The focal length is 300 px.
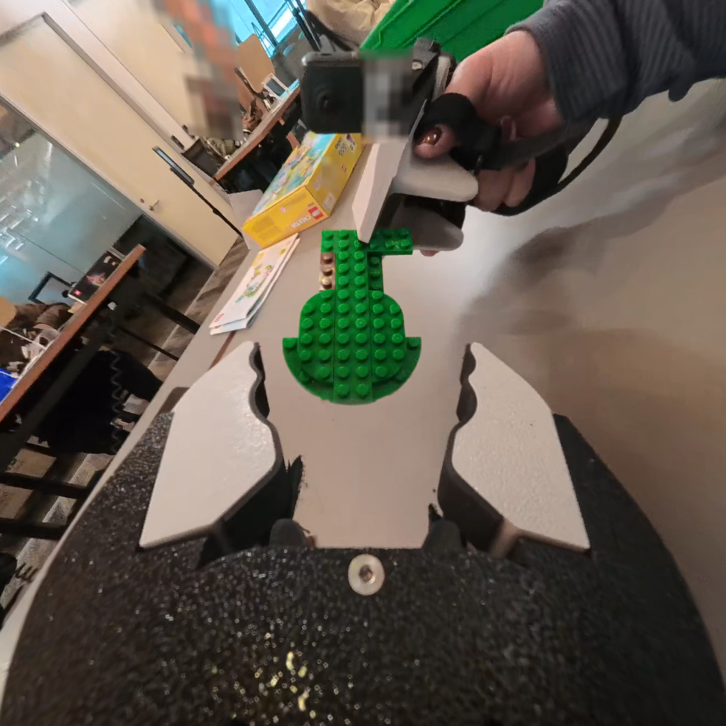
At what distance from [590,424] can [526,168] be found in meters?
0.153

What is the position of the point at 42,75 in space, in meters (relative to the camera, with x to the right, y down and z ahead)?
(-2.979, -2.680, 2.835)

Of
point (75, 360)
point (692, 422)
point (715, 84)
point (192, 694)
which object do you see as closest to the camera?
point (192, 694)

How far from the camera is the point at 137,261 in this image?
1516 millimetres

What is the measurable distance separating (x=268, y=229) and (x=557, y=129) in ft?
1.631

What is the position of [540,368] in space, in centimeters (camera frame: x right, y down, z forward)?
(10.3, 0.3, 17.6)

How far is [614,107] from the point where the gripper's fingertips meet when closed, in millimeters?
217

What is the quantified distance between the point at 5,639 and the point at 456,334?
0.661 meters

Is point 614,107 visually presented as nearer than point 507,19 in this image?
Yes

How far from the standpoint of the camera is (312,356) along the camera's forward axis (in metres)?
0.133

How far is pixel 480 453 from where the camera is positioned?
0.075m

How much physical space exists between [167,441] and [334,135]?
621mm

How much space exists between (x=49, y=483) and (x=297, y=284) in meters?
1.830

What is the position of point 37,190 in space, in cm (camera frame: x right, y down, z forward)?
(-298.0, -157.5, 278.6)

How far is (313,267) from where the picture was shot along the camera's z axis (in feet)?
1.450

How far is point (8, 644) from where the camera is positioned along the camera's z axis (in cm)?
37.2

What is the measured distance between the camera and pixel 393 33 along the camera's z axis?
0.373m

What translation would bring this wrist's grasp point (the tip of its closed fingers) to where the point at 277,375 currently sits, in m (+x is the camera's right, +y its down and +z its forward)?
(-0.096, 0.023, 0.197)

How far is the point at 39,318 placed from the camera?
159.8 centimetres

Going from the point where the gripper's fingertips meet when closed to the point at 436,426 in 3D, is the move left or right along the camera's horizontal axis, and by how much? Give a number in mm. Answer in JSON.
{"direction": "right", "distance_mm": 47}

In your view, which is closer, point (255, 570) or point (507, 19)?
point (255, 570)

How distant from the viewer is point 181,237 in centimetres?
359.6

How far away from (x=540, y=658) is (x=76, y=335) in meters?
1.814

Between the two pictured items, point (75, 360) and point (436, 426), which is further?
point (75, 360)

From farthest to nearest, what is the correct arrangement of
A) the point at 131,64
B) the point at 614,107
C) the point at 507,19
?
the point at 131,64 > the point at 507,19 > the point at 614,107

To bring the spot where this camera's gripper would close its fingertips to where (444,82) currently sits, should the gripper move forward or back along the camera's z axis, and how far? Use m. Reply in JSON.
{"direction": "forward", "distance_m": 0.048}

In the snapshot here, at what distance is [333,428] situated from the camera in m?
0.247
